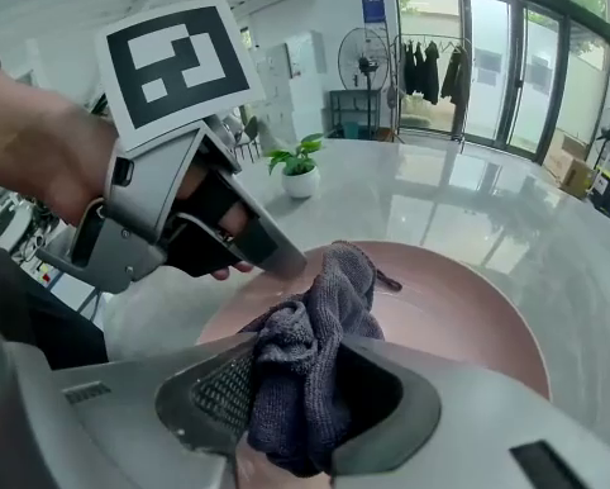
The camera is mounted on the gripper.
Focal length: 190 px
- closer to camera: pixel (323, 103) or pixel (298, 208)?
= pixel (298, 208)
- closer to camera: pixel (301, 89) or pixel (449, 213)?
= pixel (449, 213)
- Along the viewing direction, how far away is pixel (461, 122), in feet? Just the number.
= 7.1
- How far are pixel (323, 103) and pixel (339, 86) from each other, in feet? Just the number.
= 1.4
- How far back from the lens is pixel (339, 86), in feet? Just the number.
= 7.9
- How much distance separates the camera from pixel (352, 81), in feet? Just the number.
= 7.4
- How far apart, point to point, are pixel (449, 213) and pixel (461, 122), in feet? Just the number.
= 11.2
- How far from pixel (352, 81) is pixel (301, 89), in feet? Just the number.
= 2.5
